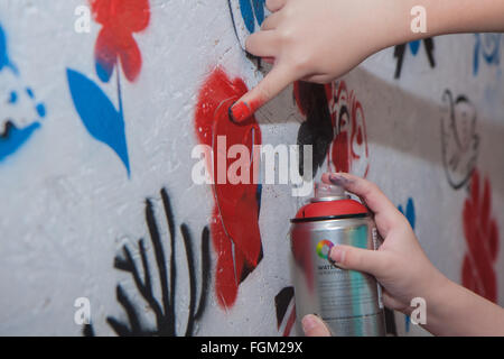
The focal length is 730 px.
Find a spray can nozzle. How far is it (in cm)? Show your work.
Pixel: (328, 192)
Endpoints: (314, 191), (348, 195)
Span in pixels = √((348 − 314)² + (195 − 191)²) = 34 px
True span ≈ 2.7 cm
Distance from the camera = focal length × true span ÷ span in pixels = 730 × 2.7 ÷ 34 = 58.0 cm
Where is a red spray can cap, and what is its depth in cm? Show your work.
Pixel: (329, 205)
Endpoints: (298, 211), (364, 205)
Span in pixels = √((364 − 298)² + (211 − 205)²) = 66 px
True span ≈ 5.0 cm
Distance from the camera = focal length × true span ÷ span in pixels = 730 × 5.0 ÷ 66 = 55.3 cm
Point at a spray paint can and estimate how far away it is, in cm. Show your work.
Pixel: (324, 276)
Endpoints: (318, 183), (350, 336)
Span in pixels = √((350 − 318)² + (336 − 183)²) = 156 px
True span ≈ 11.4 cm
Distance from the camera = focal length × true span ÷ span in pixels = 730 × 11.4 ÷ 156 = 53.3 cm
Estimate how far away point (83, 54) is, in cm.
48.0
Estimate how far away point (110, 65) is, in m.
0.492
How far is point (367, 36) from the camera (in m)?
0.554
